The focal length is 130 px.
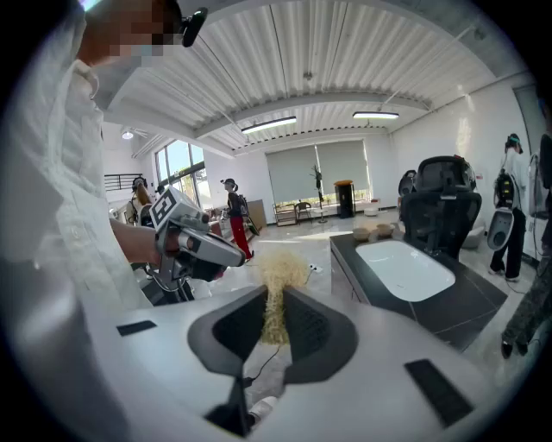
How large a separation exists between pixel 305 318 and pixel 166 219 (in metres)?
0.219

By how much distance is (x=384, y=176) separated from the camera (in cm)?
332.9

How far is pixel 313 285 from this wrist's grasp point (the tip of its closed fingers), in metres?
1.636

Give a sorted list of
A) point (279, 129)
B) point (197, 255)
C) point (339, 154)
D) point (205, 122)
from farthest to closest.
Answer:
point (339, 154)
point (279, 129)
point (205, 122)
point (197, 255)

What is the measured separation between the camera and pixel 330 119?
2787mm

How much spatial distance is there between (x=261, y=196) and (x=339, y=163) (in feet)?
8.744

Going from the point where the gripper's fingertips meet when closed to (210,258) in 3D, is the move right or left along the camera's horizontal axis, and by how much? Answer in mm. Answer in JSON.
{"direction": "left", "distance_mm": 91}

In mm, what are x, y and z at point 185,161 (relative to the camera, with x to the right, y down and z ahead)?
(-3310, -2146, 3841)

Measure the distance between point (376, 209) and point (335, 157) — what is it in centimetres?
197.2

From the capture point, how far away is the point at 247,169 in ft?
13.179

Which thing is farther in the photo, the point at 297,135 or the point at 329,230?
the point at 297,135

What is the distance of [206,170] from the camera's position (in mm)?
4150

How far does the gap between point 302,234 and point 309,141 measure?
2.860 meters

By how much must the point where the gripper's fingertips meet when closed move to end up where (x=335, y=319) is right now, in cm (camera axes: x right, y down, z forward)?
(3.5, -0.4, -5.3)

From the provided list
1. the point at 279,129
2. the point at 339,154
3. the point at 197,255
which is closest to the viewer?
the point at 197,255

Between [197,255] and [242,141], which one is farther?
[242,141]

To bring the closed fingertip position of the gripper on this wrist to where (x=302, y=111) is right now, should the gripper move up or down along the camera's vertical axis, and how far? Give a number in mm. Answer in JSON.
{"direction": "up", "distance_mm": 2509}

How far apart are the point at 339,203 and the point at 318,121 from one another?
2363mm

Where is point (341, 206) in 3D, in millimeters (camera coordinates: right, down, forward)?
(1874, -449, 3621)

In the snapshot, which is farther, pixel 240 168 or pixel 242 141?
pixel 240 168

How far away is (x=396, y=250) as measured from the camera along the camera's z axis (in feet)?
1.629

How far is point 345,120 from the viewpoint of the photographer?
281.1 centimetres

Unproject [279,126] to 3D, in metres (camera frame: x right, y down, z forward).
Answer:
(0.033, -2.495, 2.964)

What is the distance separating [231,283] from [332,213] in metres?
3.406

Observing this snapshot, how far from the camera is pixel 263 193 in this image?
162.68 inches

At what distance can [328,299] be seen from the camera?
2.92 inches

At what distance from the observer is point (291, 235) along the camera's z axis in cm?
323.9
